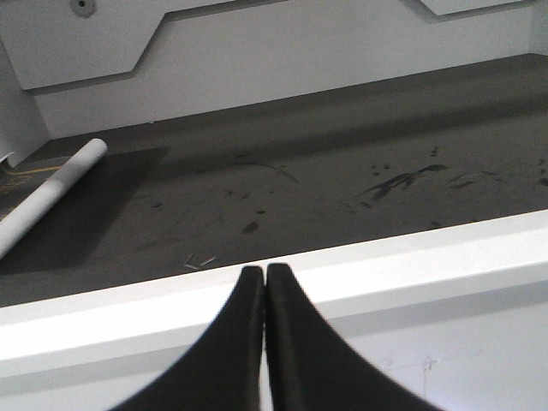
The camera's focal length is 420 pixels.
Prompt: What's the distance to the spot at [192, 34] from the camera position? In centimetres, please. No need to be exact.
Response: Roughly 99 centimetres

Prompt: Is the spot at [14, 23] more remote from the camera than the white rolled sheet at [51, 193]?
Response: Yes

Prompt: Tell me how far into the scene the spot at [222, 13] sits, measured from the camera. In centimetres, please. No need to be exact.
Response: Roughly 98 centimetres

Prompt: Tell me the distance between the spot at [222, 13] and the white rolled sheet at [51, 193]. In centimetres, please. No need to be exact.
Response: Roughly 58 centimetres

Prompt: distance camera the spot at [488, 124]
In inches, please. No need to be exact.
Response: Roughly 26 inches

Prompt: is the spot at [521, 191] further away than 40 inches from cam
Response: No

